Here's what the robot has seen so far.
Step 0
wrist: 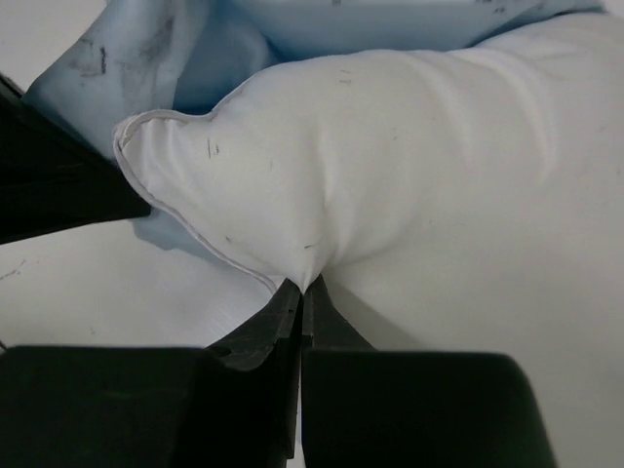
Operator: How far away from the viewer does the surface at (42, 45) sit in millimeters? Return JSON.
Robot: {"answer_mm": 436}
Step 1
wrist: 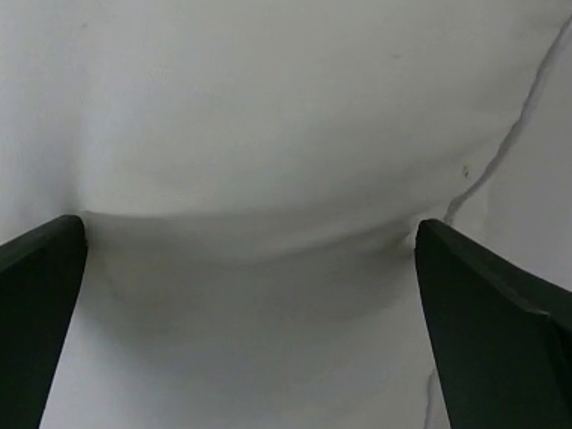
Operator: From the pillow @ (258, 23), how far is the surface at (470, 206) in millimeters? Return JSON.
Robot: {"answer_mm": 76}
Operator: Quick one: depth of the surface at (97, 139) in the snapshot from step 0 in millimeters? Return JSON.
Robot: {"answer_mm": 160}
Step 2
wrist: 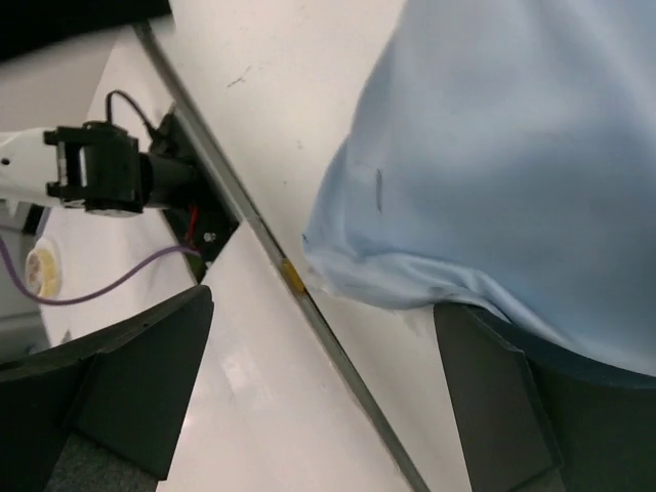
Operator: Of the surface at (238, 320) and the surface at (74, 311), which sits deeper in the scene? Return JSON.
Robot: {"answer": "surface at (74, 311)"}
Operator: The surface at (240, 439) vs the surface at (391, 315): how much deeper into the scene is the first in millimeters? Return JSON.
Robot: {"answer_mm": 117}
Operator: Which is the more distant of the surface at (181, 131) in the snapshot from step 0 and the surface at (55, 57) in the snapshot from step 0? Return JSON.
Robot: {"answer": "surface at (55, 57) in the snapshot from step 0"}
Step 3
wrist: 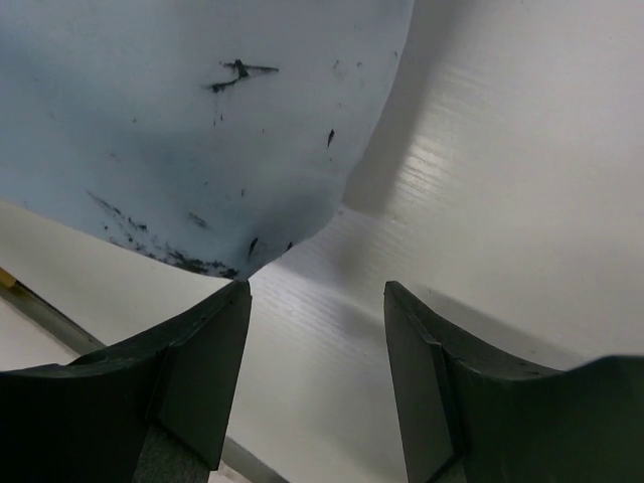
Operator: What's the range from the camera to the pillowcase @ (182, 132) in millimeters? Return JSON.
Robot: {"answer_mm": 95}
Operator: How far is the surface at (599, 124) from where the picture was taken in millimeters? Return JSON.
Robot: {"answer_mm": 145}
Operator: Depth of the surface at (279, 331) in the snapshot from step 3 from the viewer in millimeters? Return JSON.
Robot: {"answer_mm": 192}
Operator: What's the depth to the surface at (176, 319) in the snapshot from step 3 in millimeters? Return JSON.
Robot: {"answer_mm": 103}
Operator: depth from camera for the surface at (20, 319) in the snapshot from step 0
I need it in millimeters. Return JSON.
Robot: {"answer_mm": 422}
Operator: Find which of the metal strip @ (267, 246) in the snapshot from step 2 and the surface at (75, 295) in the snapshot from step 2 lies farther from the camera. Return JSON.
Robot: {"answer": "surface at (75, 295) in the snapshot from step 2"}
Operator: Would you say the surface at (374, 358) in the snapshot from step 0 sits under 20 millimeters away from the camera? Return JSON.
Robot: {"answer": false}
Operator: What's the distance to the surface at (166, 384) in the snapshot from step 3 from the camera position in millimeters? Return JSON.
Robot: {"answer_mm": 76}
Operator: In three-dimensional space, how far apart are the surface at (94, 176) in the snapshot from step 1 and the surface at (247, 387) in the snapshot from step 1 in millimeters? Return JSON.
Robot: {"answer_mm": 70}
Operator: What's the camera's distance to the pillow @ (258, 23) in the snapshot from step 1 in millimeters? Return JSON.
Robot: {"answer_mm": 142}
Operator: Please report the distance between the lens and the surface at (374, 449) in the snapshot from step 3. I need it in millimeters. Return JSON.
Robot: {"answer_mm": 178}
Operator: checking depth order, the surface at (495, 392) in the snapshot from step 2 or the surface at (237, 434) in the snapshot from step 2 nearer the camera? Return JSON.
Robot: {"answer": "surface at (495, 392) in the snapshot from step 2"}
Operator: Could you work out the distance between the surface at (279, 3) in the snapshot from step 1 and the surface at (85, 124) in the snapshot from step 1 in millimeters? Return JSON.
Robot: {"answer_mm": 58}
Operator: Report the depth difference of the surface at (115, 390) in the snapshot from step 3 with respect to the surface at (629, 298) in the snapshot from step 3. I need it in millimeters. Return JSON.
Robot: {"answer_mm": -85}
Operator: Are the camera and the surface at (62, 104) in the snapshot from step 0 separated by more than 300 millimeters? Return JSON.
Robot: {"answer": false}
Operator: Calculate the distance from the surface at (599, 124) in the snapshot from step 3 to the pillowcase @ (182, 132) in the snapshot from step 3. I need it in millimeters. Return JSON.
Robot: {"answer_mm": 145}
